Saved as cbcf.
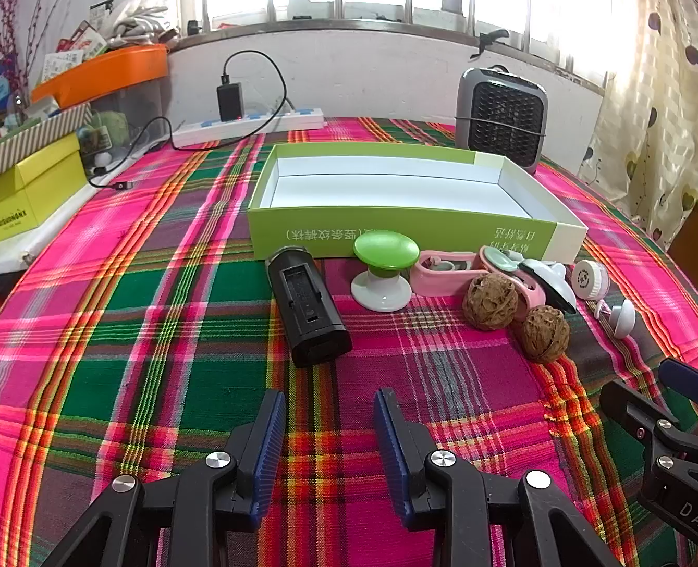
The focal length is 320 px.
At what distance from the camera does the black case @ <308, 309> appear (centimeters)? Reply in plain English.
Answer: From the viewpoint of this photo, the black case @ <308, 309> is 13.6 cm away.
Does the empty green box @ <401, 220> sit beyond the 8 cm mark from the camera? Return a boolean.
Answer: true
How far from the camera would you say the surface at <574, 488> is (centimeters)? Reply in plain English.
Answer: The z-distance from the camera to the surface at <574, 488> is 8.9 cm.
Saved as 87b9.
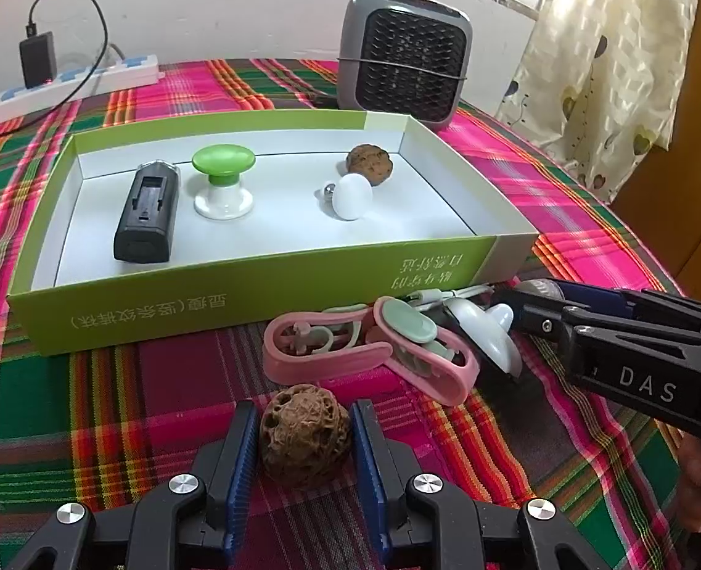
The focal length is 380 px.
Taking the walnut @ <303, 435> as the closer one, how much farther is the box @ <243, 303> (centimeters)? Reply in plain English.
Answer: Measured from the camera, the box @ <243, 303> sits behind the walnut @ <303, 435> by 4.0 cm.
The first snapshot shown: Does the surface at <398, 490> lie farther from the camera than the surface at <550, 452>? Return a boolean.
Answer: false
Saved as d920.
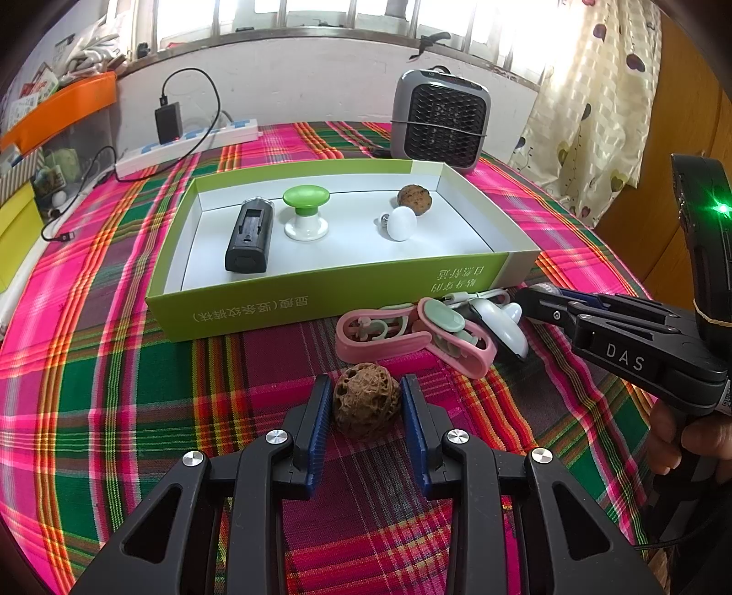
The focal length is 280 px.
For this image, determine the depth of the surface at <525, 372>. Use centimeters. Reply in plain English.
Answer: The depth at the surface at <525, 372> is 14.4 cm.
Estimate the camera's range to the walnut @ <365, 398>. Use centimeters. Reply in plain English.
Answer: Measured from the camera, the walnut @ <365, 398> is 10.0 cm away.
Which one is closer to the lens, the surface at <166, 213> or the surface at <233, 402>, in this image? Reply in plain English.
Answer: Depth-wise, of the surface at <166, 213> and the surface at <233, 402>, the nearer is the surface at <233, 402>.
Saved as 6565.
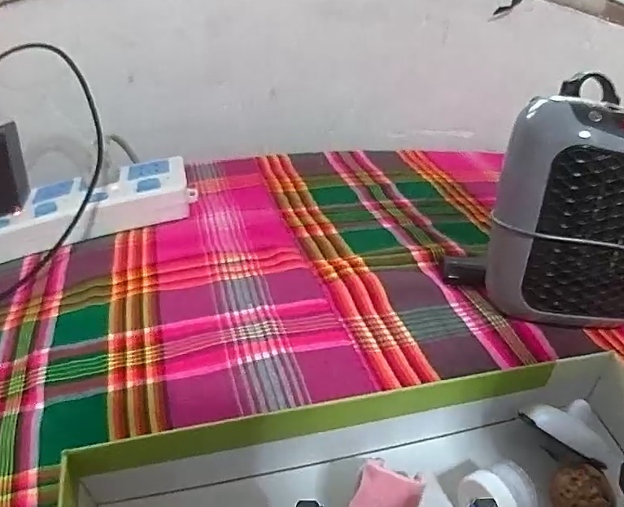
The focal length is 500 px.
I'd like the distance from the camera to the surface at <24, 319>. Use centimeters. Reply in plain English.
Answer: From the lens, the surface at <24, 319> is about 27.4 cm away.
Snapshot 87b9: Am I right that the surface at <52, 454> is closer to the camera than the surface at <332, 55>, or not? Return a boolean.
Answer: true
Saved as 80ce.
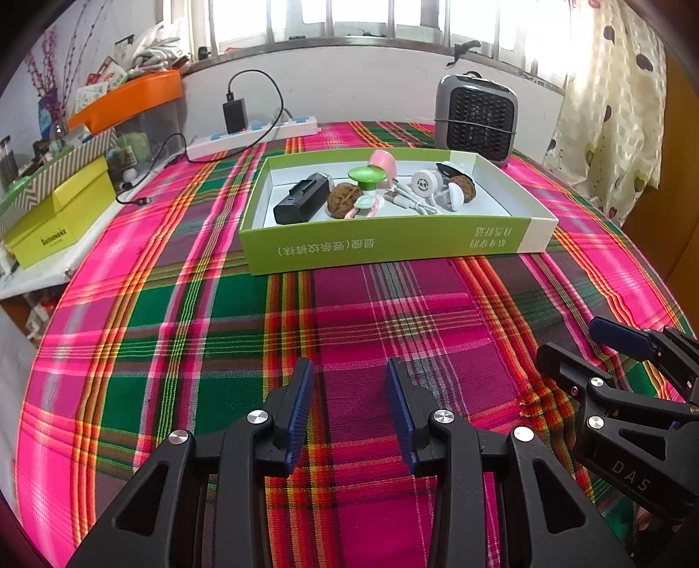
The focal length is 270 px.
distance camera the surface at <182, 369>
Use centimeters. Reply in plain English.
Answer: The distance from the camera to the surface at <182, 369> comes out to 12.6 cm.
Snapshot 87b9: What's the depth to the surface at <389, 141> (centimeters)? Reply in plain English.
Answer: From the lens, the surface at <389, 141> is about 27.8 cm away.
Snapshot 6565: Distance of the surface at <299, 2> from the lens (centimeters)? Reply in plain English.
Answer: The depth of the surface at <299, 2> is 46.0 cm.
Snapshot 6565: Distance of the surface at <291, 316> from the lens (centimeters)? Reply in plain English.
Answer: By my estimate, the surface at <291, 316> is 27.2 cm from the camera.
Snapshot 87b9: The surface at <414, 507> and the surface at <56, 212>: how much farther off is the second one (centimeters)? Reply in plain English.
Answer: Behind the surface at <414, 507>, at a greater camera distance, sits the surface at <56, 212>, by 7.4 cm.
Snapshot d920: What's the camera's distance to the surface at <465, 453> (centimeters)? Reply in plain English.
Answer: By my estimate, the surface at <465, 453> is 7.0 cm from the camera.
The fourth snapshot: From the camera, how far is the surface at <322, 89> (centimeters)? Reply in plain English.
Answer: The photo places the surface at <322, 89> at a depth of 51.0 cm.
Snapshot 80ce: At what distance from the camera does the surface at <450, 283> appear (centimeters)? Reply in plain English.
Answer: Seen from the camera, the surface at <450, 283> lies at a depth of 16.7 cm.
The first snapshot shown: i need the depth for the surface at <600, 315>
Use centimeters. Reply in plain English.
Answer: The surface at <600, 315> lies at roughly 17.2 cm from the camera.
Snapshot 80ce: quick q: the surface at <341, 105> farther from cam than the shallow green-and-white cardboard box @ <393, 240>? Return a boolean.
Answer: true
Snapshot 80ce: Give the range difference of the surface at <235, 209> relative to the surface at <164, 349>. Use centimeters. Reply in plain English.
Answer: How much farther the surface at <235, 209> is than the surface at <164, 349> from the camera: 10.3 cm.
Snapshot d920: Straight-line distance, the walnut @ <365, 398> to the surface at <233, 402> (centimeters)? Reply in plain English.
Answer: The surface at <233, 402> lies at a distance from the walnut @ <365, 398> of about 6.5 cm.
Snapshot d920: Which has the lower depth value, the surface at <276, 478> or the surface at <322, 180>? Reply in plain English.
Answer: Between the surface at <276, 478> and the surface at <322, 180>, the one that comes first in depth is the surface at <276, 478>.
